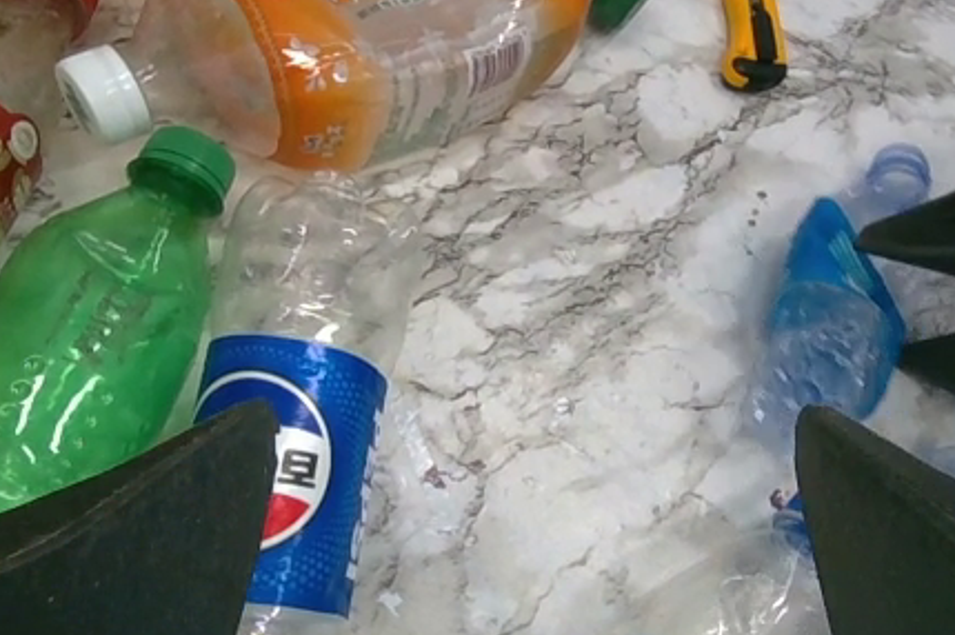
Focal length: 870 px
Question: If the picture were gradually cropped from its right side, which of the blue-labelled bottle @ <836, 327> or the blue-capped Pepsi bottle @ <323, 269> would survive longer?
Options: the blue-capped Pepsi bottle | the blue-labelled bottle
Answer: the blue-capped Pepsi bottle

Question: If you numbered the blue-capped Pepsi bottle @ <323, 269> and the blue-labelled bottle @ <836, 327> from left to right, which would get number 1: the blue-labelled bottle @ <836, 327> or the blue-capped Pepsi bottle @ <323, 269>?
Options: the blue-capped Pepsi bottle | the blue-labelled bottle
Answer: the blue-capped Pepsi bottle

